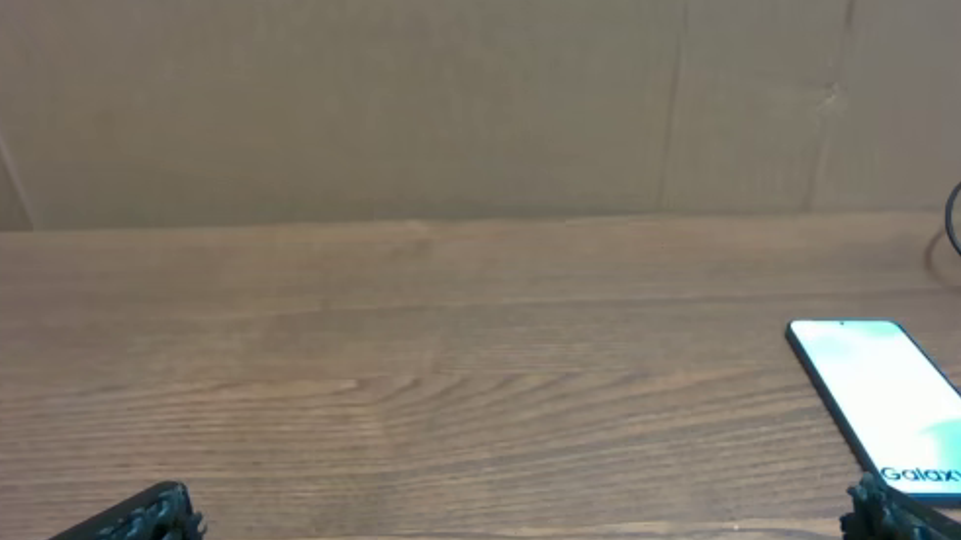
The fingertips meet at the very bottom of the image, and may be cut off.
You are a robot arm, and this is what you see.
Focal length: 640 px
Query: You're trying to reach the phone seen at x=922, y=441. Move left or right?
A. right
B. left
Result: A
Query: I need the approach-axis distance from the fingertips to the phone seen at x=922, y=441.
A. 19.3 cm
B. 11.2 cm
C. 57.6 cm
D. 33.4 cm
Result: A
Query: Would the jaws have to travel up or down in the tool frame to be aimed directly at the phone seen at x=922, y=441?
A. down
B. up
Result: A
